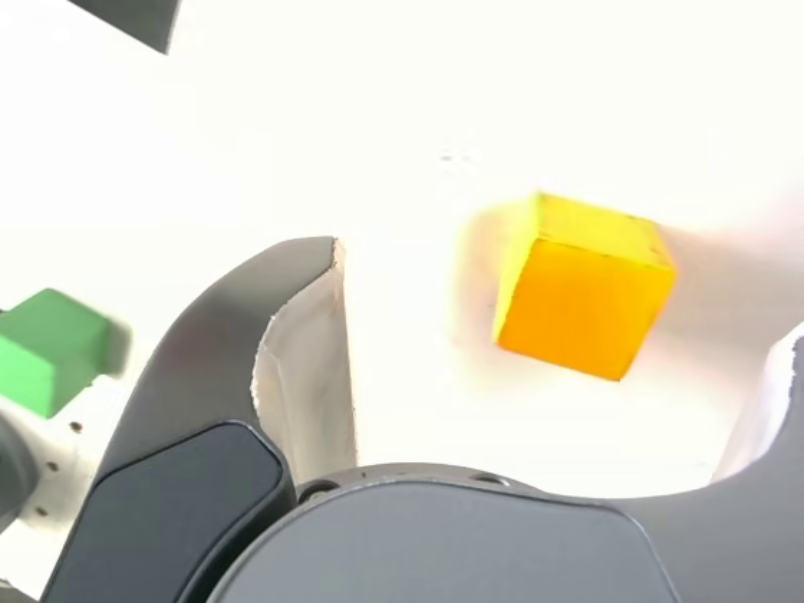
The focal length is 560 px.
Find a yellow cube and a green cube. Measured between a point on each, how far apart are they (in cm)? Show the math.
Yellow cube: pixel (589, 272), depth: about 15.4 cm
Green cube: pixel (46, 348), depth: about 25.2 cm
Offset in the image plane: about 20.4 cm
Depth offset = 25.2 - 15.4 = 9.8 cm
Distance = sqrt(offset in the image plane^2 + depth offset^2) = sqrt(20.4^2 + 9.8^2) = 22.6 cm
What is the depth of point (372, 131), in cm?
19.7
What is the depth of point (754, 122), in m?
0.16
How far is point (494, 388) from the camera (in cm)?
23.1
